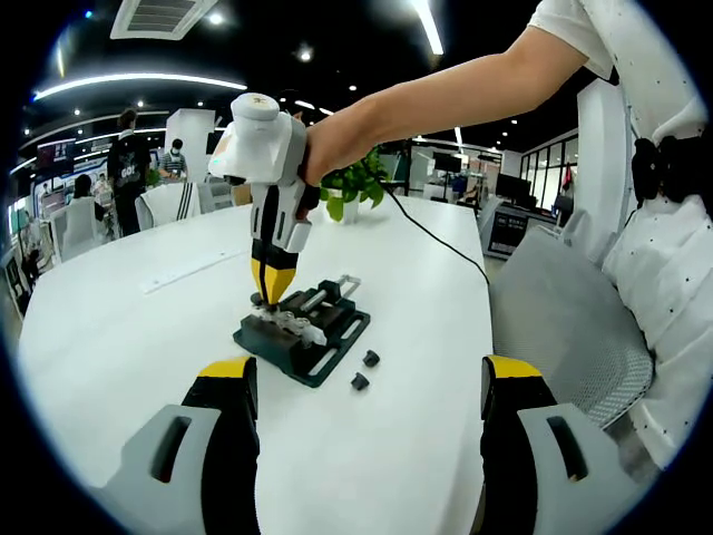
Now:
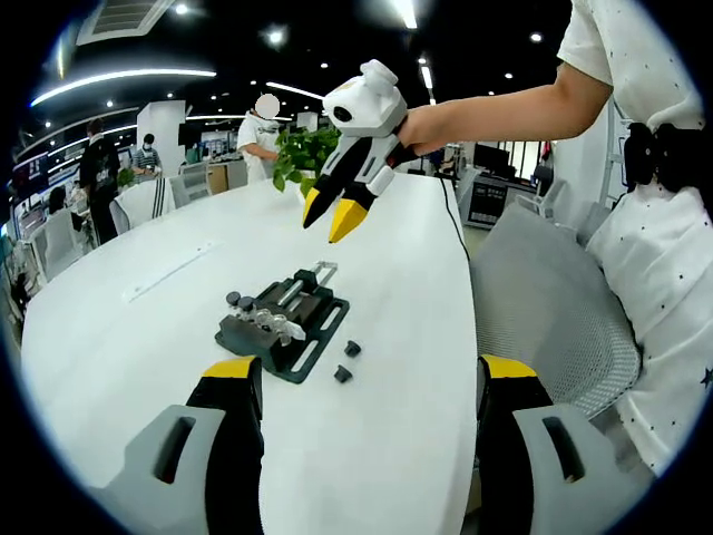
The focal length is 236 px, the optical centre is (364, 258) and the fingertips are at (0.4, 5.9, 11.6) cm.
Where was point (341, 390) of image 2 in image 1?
[356, 397]
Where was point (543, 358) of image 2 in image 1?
[560, 372]
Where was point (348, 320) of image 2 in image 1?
[368, 332]
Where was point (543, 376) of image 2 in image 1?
[559, 388]
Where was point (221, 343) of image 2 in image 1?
[238, 342]
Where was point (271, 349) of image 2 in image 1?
[290, 351]
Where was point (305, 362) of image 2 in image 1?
[323, 368]
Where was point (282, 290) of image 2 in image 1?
[304, 298]
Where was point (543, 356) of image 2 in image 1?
[560, 370]
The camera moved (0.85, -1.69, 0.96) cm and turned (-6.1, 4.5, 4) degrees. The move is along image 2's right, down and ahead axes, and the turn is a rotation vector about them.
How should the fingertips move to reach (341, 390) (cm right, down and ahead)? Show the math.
Match in image 1: (356, 397)
Lens distortion: noticeable, but triangulation still works here
With the camera's turn undone = (356, 397) rotated by (6.1, -4.5, -4) degrees = (347, 366)
Parallax in y = 366 - 390 = -24 px
Pixels from centre = 366 - 258 = 108 px
Depth = (focal length * move down - pixels from centre * move ahead) / parallax = (236 * (-1.69) - 108 * 0.96) / (-24) = (-398.84 - 103.68) / (-24) = -502.52 / (-24) = 20.9 cm
Right of the camera: about -2.3 cm
Down from the camera: about 13.3 cm
Offset = (right, down, depth) - fingertips = (-2.3, 13.3, 20.9) - (0.4, 5.9, 11.6) = (-2.7, 7.4, 9.3) cm
Between the fingers? no
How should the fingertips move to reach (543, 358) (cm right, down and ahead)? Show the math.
Match in image 1: (560, 372)
Lens distortion: too large to triangulate
Depth by eye: about 18.5 cm
Right of the camera: about 19.6 cm
Down from the camera: about 11.0 cm
Offset = (right, down, depth) - fingertips = (19.6, 11.0, 18.5) - (0.4, 5.9, 11.6) = (19.2, 5.1, 6.9) cm
Between the fingers? no
